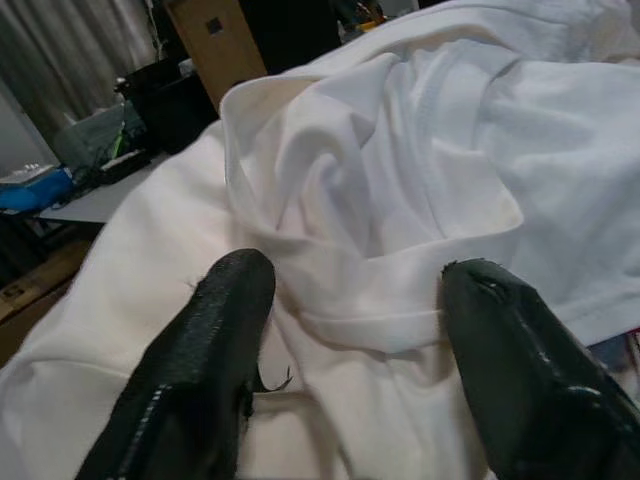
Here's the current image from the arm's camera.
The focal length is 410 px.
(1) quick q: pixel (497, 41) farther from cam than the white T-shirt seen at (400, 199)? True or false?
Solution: true
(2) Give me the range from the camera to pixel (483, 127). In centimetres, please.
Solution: 12.9cm
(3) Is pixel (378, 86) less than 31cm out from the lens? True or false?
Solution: true
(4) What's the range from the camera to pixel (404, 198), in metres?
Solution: 0.120m
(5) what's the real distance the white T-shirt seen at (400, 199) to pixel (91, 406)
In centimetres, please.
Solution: 10.1cm
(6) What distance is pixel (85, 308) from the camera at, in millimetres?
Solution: 126mm
